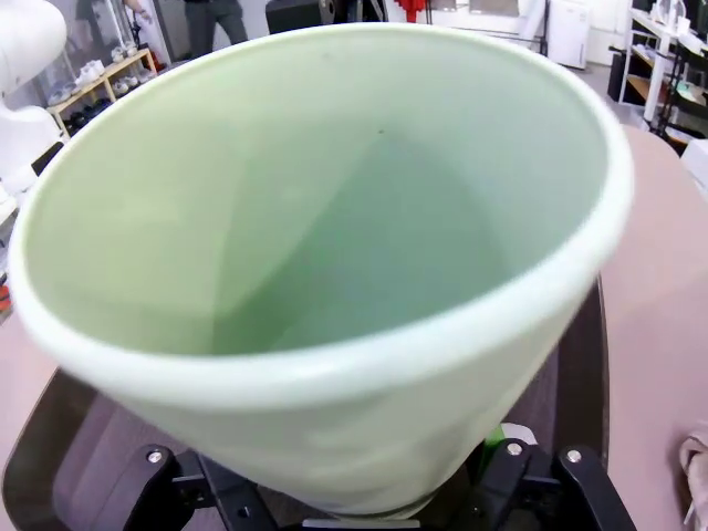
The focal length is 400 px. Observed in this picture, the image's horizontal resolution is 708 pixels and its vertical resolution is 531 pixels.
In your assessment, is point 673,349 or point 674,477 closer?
point 674,477

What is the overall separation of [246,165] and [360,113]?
36mm

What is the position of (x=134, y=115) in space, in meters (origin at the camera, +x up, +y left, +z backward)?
(0.040, 0.056, -0.083)

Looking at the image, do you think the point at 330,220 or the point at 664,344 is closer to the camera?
the point at 330,220

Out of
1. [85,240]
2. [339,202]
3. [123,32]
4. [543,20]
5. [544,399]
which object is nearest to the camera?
[85,240]

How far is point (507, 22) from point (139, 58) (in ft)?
9.88

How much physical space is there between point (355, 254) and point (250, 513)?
3.38 inches

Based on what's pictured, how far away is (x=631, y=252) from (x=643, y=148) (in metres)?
0.18

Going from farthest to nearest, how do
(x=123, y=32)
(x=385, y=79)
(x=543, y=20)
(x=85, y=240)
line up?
1. (x=543, y=20)
2. (x=123, y=32)
3. (x=385, y=79)
4. (x=85, y=240)

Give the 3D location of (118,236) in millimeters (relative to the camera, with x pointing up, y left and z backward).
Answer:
(9, 57, -84)

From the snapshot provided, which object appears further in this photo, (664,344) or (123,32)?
(123,32)

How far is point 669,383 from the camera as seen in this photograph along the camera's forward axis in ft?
0.54

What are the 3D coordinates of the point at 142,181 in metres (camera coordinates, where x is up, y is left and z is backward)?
(0.023, 0.055, -0.089)

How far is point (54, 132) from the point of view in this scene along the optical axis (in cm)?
40.1

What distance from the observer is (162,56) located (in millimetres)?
3803

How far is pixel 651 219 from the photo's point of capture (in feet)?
0.82

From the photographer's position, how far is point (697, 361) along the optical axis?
0.17 meters

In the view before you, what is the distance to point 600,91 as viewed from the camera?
2.33 meters

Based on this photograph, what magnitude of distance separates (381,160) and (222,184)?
0.05m

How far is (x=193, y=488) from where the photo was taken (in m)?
0.09

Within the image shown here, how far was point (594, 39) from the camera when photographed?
8.298ft

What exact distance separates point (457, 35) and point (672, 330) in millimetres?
209

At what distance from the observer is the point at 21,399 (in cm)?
20.3
